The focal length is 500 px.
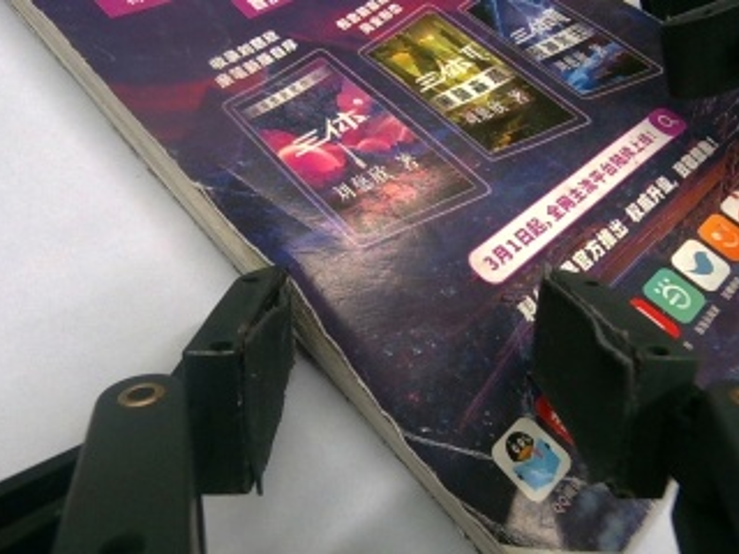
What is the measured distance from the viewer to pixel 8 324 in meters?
0.10

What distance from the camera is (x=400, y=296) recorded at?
111 mm

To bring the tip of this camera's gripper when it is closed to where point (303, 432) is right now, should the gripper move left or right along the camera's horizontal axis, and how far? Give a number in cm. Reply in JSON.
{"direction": "left", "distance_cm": 2.2}

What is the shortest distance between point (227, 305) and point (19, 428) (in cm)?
5.0

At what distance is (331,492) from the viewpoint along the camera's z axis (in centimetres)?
9.4

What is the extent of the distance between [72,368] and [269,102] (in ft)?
0.27

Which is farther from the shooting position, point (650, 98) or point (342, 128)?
point (650, 98)

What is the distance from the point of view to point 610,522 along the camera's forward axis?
8.2 centimetres

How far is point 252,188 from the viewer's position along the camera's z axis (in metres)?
0.12

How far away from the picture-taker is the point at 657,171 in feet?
0.48

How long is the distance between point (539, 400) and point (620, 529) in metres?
0.02

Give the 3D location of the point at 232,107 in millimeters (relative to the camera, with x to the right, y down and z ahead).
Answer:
(-36, -45, 132)

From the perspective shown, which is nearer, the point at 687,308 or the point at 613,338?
the point at 613,338

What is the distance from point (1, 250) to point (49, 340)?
0.03 meters

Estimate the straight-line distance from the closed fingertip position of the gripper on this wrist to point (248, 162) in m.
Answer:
0.05

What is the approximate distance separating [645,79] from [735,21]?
36mm

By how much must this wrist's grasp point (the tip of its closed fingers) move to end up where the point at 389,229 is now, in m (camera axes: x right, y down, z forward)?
(-0.004, -0.019, 0.006)

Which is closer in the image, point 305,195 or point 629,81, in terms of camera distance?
point 305,195

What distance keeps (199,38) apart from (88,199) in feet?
0.20

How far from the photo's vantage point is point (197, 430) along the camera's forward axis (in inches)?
2.69

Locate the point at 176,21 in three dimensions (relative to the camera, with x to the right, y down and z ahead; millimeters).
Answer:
(-57, -75, 147)

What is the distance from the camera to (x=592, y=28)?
181mm

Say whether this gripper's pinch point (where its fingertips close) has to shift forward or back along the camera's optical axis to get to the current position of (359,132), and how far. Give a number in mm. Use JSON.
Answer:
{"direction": "forward", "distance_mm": 22}

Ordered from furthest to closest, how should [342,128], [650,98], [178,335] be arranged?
[650,98] → [342,128] → [178,335]

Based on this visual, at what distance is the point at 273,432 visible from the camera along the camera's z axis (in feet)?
0.26

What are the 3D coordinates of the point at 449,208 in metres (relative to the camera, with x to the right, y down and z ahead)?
(0.020, -0.017, 0.126)

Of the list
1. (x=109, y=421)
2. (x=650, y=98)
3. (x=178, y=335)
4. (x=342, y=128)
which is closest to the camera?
(x=109, y=421)
